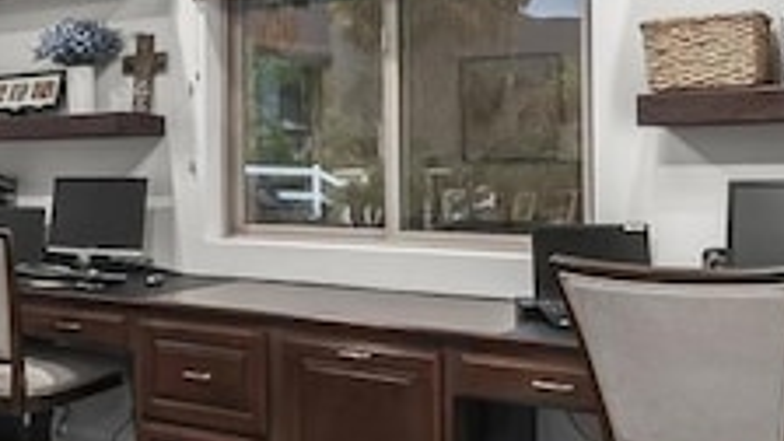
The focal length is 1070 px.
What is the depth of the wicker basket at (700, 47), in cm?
299.2
